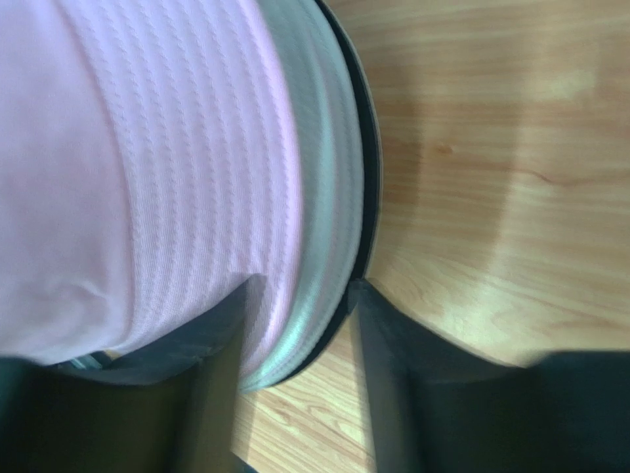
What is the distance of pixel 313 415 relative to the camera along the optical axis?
0.302 metres

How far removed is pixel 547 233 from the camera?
0.207 m

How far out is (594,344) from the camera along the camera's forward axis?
195 millimetres

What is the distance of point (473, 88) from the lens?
9.00 inches

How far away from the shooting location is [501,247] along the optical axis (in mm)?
221

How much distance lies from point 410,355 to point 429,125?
0.193 metres

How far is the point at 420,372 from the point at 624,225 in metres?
0.174

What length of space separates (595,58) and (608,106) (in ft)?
0.077

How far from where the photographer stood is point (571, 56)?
0.655 ft

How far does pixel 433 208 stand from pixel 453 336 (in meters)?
0.072

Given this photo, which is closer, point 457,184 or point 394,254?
point 457,184

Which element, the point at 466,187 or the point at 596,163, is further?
the point at 466,187

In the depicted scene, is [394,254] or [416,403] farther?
[394,254]

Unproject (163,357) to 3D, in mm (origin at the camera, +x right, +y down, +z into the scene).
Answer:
(-28, 22, 76)

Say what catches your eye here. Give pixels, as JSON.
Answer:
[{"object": "black hat", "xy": [372, 196]}]

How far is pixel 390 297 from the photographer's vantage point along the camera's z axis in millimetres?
262

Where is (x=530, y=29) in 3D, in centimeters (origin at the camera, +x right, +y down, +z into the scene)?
(10.7, -10.3, 21.1)

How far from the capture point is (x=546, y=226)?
0.207 metres
